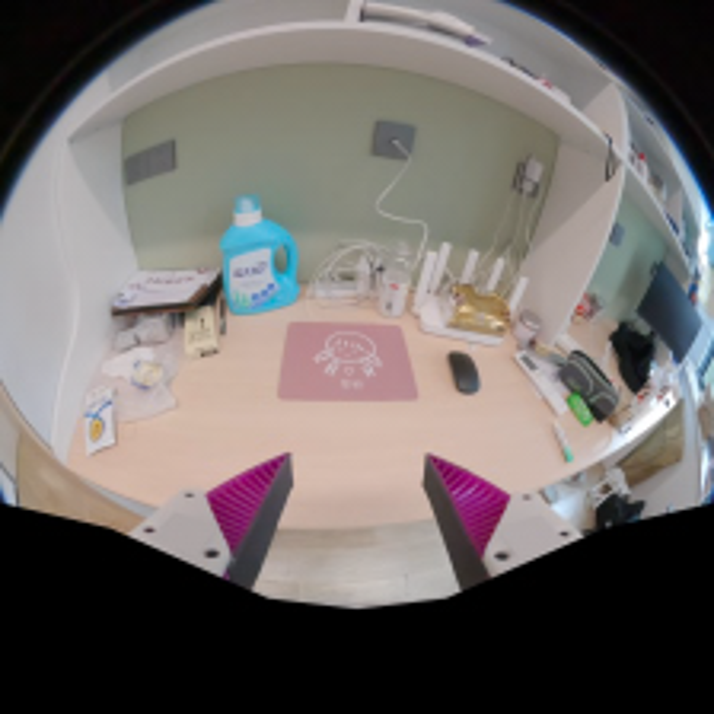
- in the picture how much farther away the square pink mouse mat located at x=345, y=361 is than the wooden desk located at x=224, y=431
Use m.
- 0.139 m
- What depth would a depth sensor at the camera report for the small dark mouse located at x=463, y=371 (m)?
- 0.536 m
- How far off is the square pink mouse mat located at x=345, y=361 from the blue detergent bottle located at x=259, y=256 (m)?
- 0.288 m
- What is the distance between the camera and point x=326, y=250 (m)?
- 0.673 m
